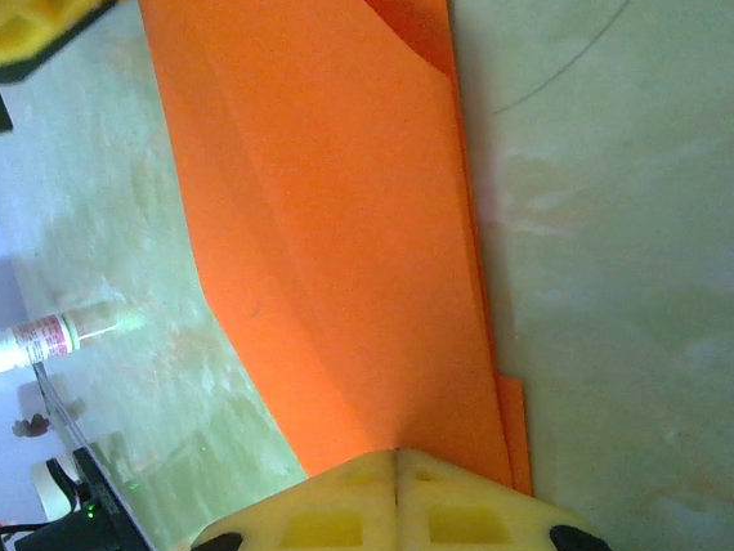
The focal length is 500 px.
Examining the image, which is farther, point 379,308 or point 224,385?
point 224,385

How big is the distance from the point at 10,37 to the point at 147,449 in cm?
21.5

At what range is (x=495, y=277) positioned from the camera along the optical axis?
6.7 centimetres

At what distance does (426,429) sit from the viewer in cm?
8.4

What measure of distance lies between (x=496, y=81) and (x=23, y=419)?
30.34 inches

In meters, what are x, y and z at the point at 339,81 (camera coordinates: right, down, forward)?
(-0.004, -0.030, 0.077)

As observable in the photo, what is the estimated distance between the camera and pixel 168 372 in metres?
0.197

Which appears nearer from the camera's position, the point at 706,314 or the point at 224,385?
the point at 706,314

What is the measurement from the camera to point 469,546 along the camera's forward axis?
5.9cm

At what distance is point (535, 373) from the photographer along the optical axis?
6.6 centimetres

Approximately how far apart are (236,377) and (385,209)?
8.9 centimetres

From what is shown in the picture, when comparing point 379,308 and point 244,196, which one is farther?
point 244,196

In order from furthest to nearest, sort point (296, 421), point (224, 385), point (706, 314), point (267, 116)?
1. point (224, 385)
2. point (296, 421)
3. point (267, 116)
4. point (706, 314)

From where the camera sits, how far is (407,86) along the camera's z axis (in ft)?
0.221

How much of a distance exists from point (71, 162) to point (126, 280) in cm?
6.4

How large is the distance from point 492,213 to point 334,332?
0.143 ft

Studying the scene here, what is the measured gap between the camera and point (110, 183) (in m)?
0.190

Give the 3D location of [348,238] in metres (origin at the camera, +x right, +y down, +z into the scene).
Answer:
(-0.003, -0.006, 0.085)

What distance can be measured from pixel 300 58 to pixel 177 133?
0.060 meters

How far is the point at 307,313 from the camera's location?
0.338 ft

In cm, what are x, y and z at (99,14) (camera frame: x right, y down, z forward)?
(-6.4, -6.2, 12.1)

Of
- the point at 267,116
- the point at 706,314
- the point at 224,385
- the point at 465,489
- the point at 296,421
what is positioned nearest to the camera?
the point at 706,314

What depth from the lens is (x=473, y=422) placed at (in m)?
0.075
